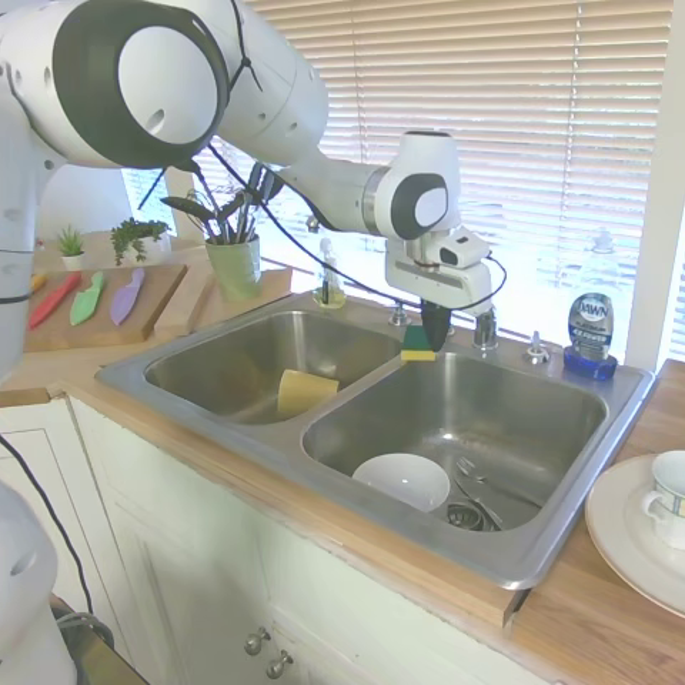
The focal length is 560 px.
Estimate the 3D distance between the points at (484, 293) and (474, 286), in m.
0.03
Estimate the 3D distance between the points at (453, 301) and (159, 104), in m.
0.54
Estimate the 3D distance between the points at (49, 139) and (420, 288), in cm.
56.4
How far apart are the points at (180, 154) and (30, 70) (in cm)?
9.4
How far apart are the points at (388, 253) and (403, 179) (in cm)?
21.9
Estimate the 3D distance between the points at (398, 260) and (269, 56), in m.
0.45
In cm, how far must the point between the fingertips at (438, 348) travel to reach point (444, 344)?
1.3
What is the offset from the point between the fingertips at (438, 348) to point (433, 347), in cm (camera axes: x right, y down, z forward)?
-1.0, -0.2, -1.0
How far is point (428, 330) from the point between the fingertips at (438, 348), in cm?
4.0
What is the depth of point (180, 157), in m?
0.38
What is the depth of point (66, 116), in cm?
34.4
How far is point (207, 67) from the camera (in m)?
0.38
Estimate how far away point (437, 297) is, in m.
0.86
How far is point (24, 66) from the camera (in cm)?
34.7
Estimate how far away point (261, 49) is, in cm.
46.2
